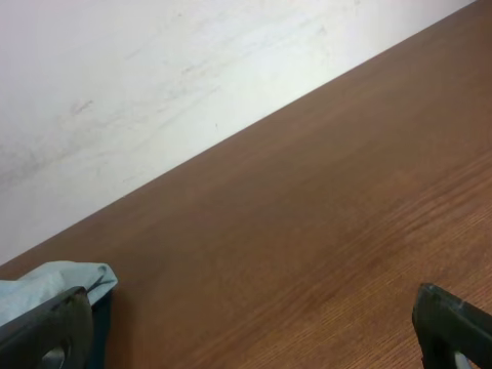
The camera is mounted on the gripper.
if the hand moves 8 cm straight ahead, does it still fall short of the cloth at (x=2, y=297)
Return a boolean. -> True
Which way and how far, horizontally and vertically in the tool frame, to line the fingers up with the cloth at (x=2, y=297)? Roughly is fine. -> Left: 0.21 m and down: 0.13 m
